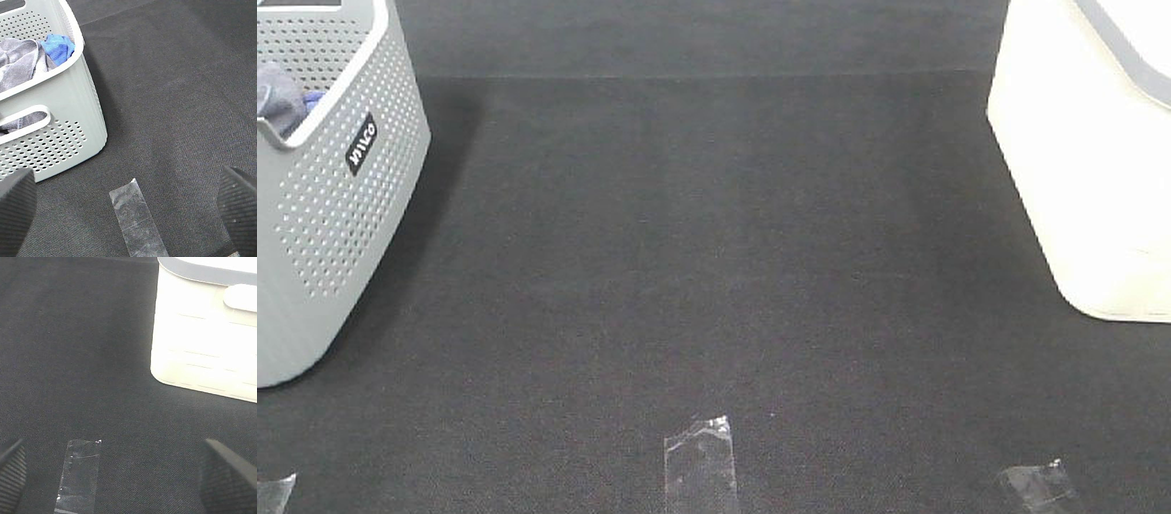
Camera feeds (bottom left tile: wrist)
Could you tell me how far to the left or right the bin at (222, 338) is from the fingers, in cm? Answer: Right by 13.8 centimetres
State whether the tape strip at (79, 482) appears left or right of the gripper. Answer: Left
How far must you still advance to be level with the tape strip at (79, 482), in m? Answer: Around 0.184 metres
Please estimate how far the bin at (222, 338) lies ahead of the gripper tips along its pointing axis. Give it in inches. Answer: Around 9.6 inches
